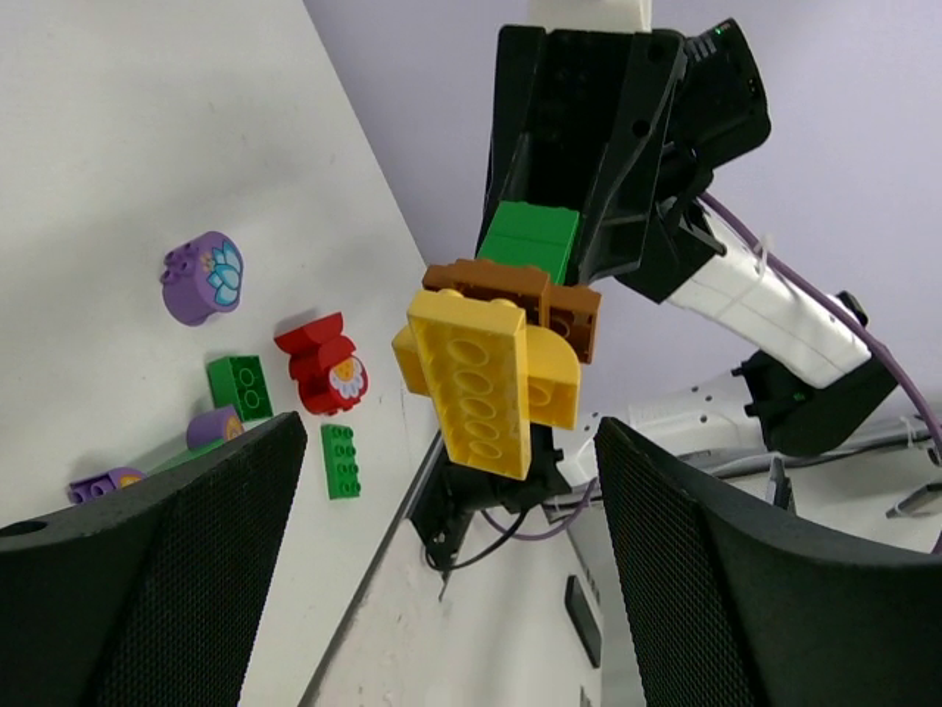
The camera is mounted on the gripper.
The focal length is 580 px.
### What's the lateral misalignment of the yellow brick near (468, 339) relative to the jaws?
0.6 centimetres to the right

